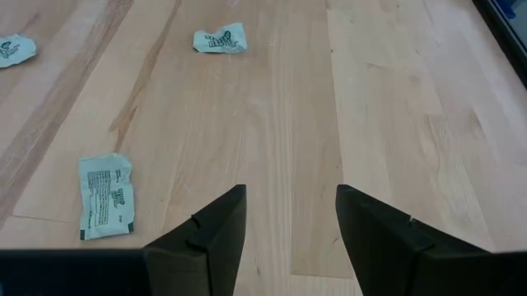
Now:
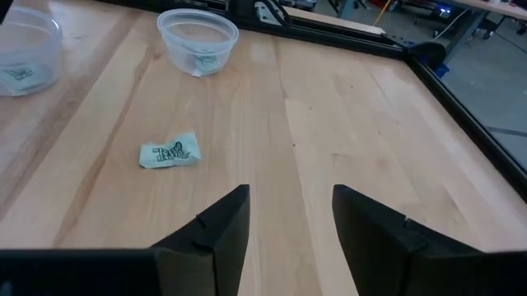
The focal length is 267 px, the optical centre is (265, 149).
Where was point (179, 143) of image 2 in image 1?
[228, 32]
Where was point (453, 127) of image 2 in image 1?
[498, 56]
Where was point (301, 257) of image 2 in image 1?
[328, 138]
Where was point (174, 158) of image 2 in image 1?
[223, 46]
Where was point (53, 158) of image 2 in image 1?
[122, 34]
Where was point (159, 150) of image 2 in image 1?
[210, 37]
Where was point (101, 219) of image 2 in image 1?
[165, 85]
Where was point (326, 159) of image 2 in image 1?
[361, 67]
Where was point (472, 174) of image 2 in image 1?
[504, 101]
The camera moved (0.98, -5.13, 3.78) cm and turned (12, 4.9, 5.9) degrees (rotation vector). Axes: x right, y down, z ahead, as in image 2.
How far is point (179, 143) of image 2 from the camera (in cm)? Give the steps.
Same point in image 1: (228, 32)
Lens distortion: small
Corrected for the turn = (228, 32) rotated by (-12, -4.9, -5.9) degrees = (199, 98)
Parallax in y = 98 - 143 = -45 px
Pixels from centre = 98 - 149 = -51 px
Depth = (focal length · move down - pixels from centre · move ahead) / parallax = (267 · (-5.13) - (-51) · 3.78) / (-45) = (-1369.71 - (-192.78)) / (-45) = -1176.93 / (-45) = 26.2 cm
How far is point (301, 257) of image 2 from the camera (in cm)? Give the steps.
Same point in image 1: (328, 138)
Lens distortion: small
Corrected for the turn = (328, 138) rotated by (-12, -4.9, -5.9) degrees = (306, 189)
Parallax in y = 189 - 257 = -68 px
Pixels from centre = 189 - 149 = 40 px
Depth = (focal length · move down - pixels from centre · move ahead) / parallax = (267 · (-5.13) - 40 · 3.78) / (-68) = (-1369.71 - 151.2) / (-68) = -1520.91 / (-68) = 22.4 cm
